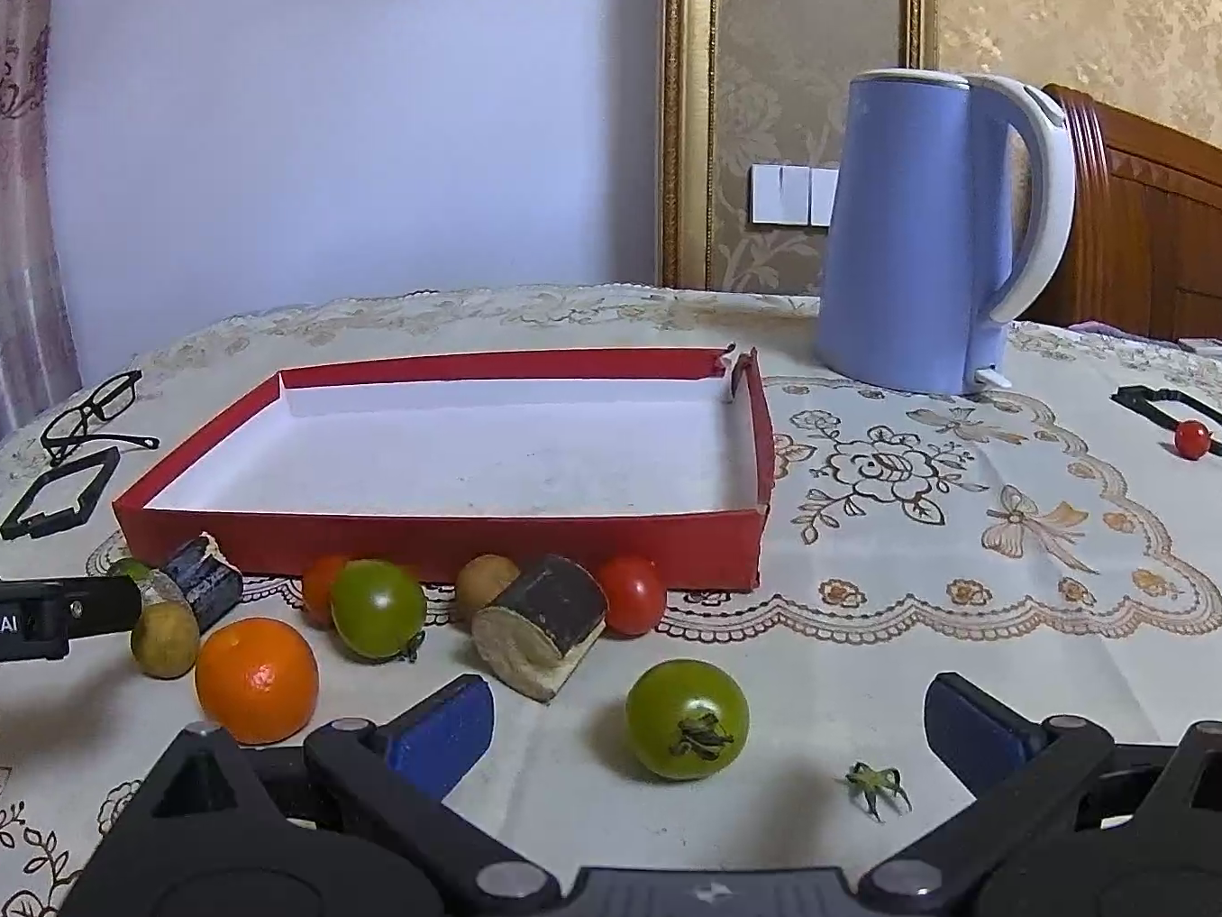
If a laser dot intended for the small red tomato located at [630, 580] fell on the blue kettle, would the dot be off to the left or right of where it should be?
1) left 2) right
2)
Does the green tomato located at [685, 710] miss out on being the more distant of it and the blue kettle from the lens?
1) yes 2) no
1)
In a left-right flipped copy of this picture, which side would the blue kettle be on relative to the green tomato located at [685, 710], right or left?
1) left 2) right
1)
In pixel coordinates where y counts downward from the top row, which of the blue kettle or the small red tomato located at [630, 580] has the smaller y value?
1) the blue kettle 2) the small red tomato
1)
If the left arm grips the blue kettle across its width and the right arm grips the small red tomato located at [630, 580] the same way, which arm's gripper is open wider, right arm or left arm?
1) left arm 2) right arm
1)
If this photo were flipped upside down, would the green tomato located at [685, 710] appear above the blue kettle?
1) no 2) yes
2)
